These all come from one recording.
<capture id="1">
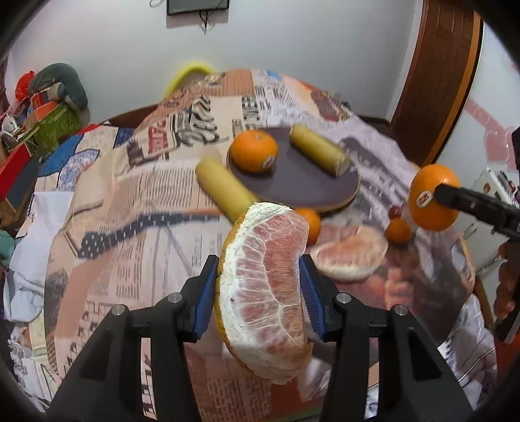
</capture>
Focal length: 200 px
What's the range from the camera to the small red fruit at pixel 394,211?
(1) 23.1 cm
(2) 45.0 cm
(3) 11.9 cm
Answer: (1) 23.1 cm
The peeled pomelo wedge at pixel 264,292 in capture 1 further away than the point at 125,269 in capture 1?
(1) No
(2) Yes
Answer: (1) No
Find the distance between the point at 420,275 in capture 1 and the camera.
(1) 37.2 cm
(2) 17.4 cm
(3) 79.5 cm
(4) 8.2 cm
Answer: (2) 17.4 cm
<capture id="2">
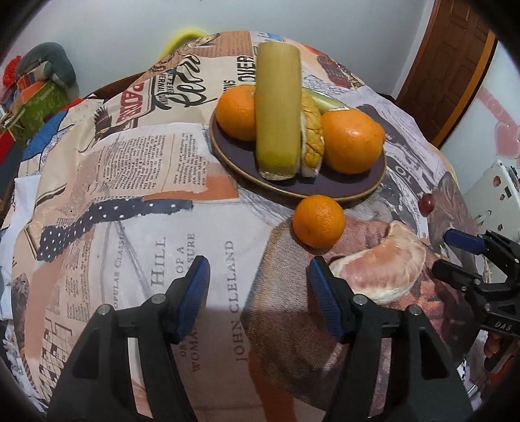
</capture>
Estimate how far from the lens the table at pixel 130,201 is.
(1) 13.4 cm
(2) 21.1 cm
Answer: (1) 13.4 cm
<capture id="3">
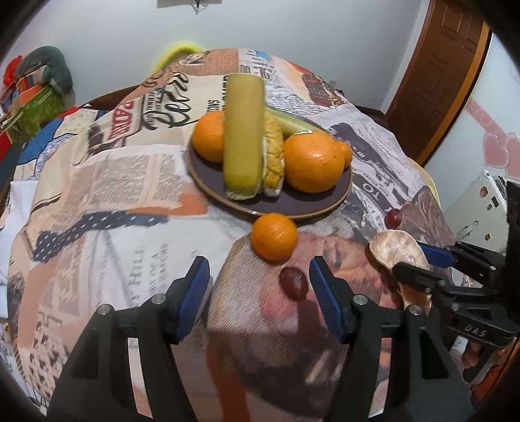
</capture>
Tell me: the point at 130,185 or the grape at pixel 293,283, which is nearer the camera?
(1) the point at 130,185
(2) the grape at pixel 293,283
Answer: (2) the grape at pixel 293,283
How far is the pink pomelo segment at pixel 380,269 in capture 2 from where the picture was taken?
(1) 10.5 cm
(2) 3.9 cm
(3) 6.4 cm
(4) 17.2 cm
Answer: (1) 10.5 cm
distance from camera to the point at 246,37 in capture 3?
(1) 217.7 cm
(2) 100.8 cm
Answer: (2) 100.8 cm
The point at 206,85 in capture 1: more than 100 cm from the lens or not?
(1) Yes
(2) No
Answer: (2) No
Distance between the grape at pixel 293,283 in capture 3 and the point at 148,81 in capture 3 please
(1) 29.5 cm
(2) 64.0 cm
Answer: (2) 64.0 cm
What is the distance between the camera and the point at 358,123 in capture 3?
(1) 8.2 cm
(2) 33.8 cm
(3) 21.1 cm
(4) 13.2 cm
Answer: (2) 33.8 cm
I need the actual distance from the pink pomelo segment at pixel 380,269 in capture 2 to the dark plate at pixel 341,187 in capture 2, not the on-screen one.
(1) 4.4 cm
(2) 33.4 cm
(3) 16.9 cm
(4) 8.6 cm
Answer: (4) 8.6 cm
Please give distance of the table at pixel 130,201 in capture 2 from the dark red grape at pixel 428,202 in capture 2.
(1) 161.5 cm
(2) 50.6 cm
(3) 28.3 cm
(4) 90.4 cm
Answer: (3) 28.3 cm
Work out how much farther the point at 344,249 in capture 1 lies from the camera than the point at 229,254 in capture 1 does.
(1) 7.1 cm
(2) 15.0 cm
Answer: (1) 7.1 cm
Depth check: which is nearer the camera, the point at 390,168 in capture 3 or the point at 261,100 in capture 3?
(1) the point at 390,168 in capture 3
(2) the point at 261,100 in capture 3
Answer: (2) the point at 261,100 in capture 3
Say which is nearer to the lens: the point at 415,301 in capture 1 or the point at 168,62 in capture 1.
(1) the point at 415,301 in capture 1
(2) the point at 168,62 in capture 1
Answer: (1) the point at 415,301 in capture 1
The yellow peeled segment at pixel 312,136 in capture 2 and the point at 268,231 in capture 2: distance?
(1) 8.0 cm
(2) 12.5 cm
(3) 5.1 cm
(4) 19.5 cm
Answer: (1) 8.0 cm
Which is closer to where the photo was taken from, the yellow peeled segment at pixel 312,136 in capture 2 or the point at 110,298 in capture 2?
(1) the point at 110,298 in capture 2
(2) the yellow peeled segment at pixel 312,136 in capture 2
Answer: (1) the point at 110,298 in capture 2
